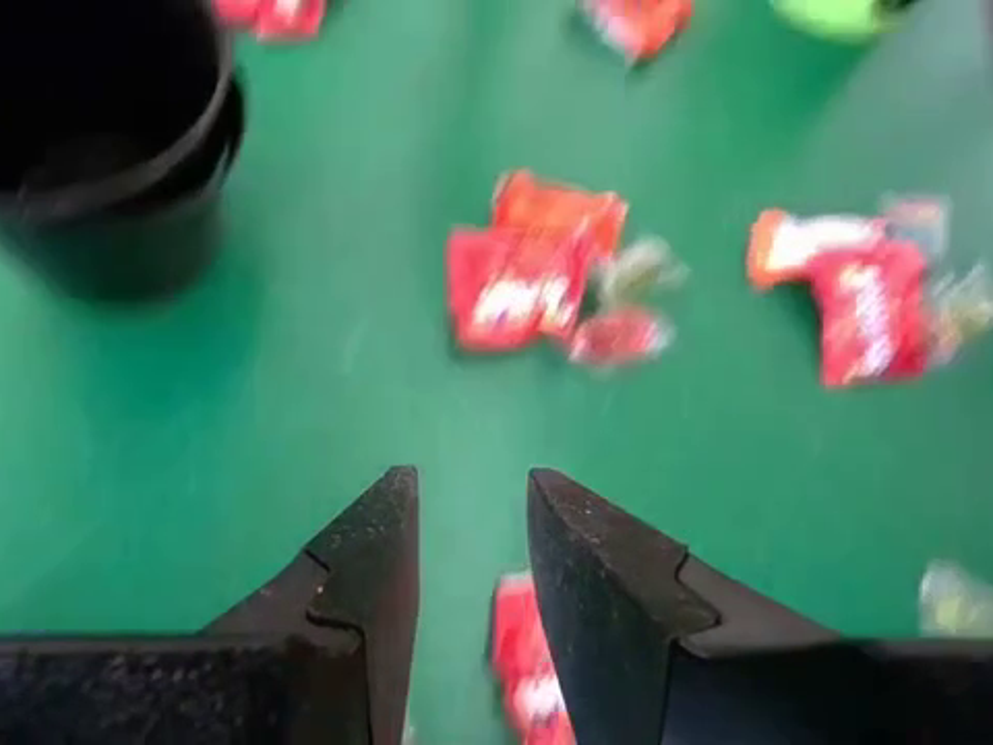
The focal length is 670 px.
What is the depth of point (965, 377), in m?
0.39
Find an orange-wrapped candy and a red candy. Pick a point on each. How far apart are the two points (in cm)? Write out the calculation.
Orange-wrapped candy: pixel (545, 207), depth ≈ 37.5 cm
Red candy: pixel (867, 278), depth ≈ 37.9 cm
Offset across the image ≈ 19.0 cm
Depth offset = 37.9 - 37.5 = 0.4 cm
Distance = sqrt(offset across the image^2 + depth offset^2) = sqrt(19.0^2 + 0.4^2) = 19.0 cm
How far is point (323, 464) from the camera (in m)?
0.33
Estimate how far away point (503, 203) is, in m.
0.37
